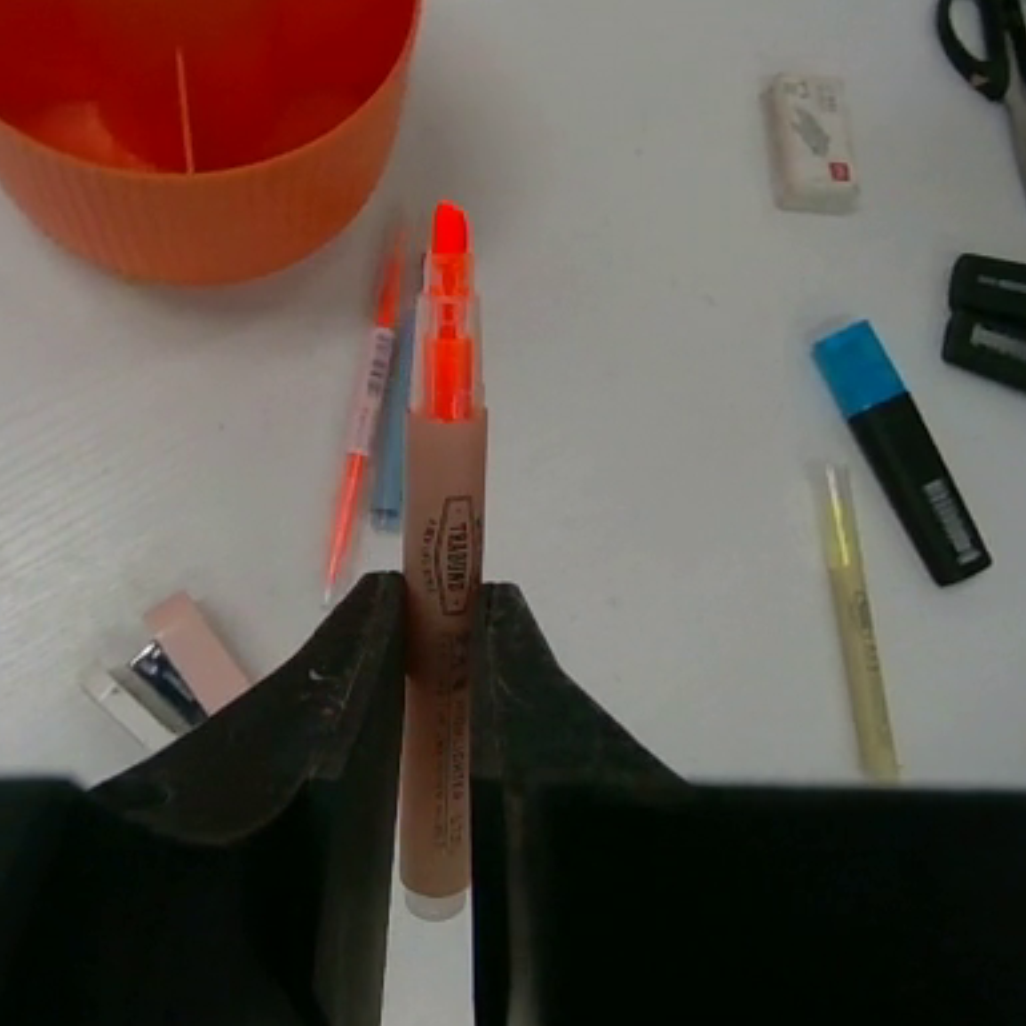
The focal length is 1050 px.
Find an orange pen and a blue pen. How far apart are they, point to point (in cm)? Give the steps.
Orange pen: at (446, 393), depth ~ 13.0 cm
Blue pen: at (382, 526), depth ~ 36.2 cm
Offset in the image plane ~ 3.9 cm
Depth offset = 36.2 - 13.0 = 23.2 cm
Straight-line distance = sqrt(offset in the image plane**2 + depth offset**2) = sqrt(3.9**2 + 23.2**2) = 23.5 cm
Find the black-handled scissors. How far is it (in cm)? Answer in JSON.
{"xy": [1008, 73], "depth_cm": 45.7}
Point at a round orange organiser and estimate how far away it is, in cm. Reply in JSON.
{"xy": [169, 14], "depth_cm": 27.9}
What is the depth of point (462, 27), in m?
0.423
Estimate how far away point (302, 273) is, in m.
0.383
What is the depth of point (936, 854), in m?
0.032
